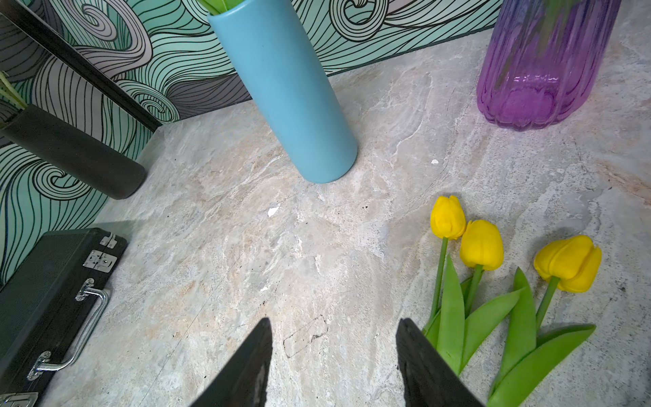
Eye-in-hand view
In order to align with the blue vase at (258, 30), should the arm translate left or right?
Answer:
left
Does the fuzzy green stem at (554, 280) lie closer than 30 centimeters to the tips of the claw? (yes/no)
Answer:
yes
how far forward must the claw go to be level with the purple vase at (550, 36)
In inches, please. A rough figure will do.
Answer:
7
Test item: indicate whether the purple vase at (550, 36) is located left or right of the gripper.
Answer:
right
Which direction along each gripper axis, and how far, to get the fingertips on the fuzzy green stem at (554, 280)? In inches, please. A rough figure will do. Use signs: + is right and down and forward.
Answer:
[7, 2, 3]
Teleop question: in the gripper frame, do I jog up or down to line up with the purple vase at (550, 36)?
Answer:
up
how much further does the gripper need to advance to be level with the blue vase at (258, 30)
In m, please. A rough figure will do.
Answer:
0.18
